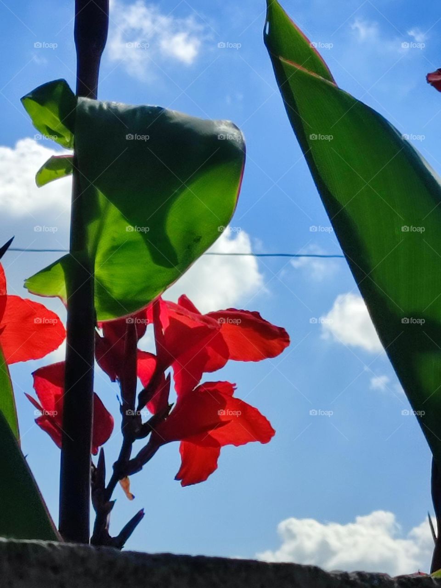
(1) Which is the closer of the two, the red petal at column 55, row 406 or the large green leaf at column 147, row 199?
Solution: The large green leaf.
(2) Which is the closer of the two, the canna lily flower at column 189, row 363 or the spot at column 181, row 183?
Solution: The spot at column 181, row 183.
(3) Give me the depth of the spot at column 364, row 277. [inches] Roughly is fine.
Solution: 22 in.
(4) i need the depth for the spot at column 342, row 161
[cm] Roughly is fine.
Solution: 57 cm.
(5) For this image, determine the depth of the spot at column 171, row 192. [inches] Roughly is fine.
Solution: 22 in.
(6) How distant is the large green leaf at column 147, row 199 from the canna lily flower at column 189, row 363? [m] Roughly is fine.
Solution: 0.16 m.
